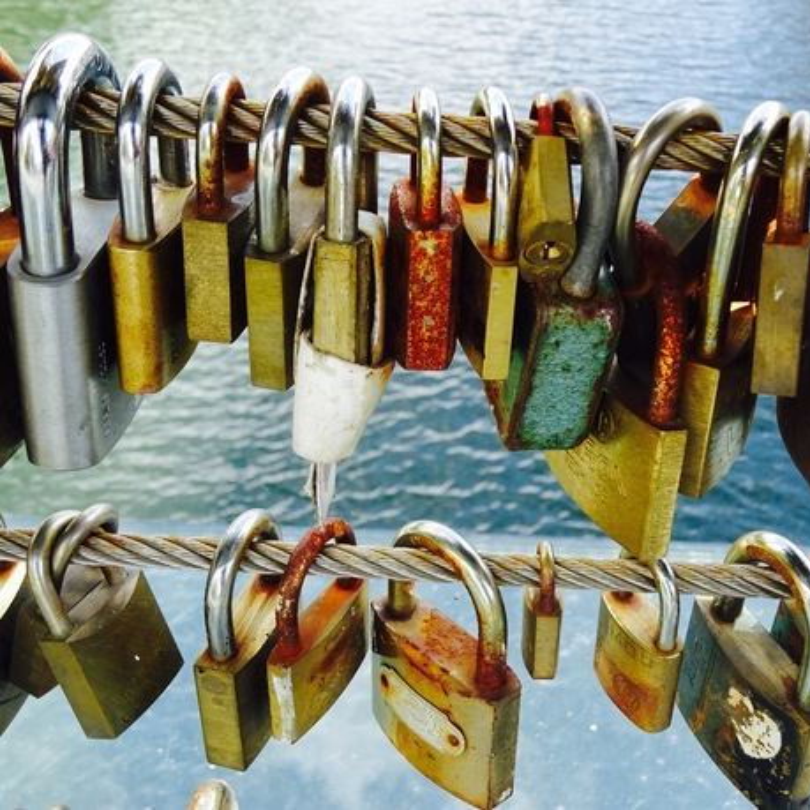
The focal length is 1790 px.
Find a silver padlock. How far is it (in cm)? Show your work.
Location: (64, 267)
Edge pixels: (60, 37), (71, 468)
Span in pixels = √((71 - 60)² + (468 - 37)²) = 431 px
Real span ≈ 8.9 cm
Depth = focal length · real span / span in pixels = 1790 · 8.9 / 431 = 37.0 cm
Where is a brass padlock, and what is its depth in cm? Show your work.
Location: (147, 239)
Edge pixels: (147, 59), (150, 390)
Span in pixels = √((150 - 147)² + (390 - 59)²) = 331 px
Real span ≈ 6.9 cm
Depth = focal length · real span / span in pixels = 1790 · 6.9 / 331 = 37.3 cm
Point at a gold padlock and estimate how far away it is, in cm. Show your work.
Location: (237, 648)
Edge pixels: (230, 766), (247, 510)
Span in pixels = √((247 - 230)² + (766 - 510)²) = 257 px
Real span ≈ 6.4 cm
Depth = focal length · real span / span in pixels = 1790 · 6.4 / 257 = 44.6 cm
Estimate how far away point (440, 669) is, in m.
0.453
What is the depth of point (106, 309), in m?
0.380
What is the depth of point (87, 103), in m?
0.370
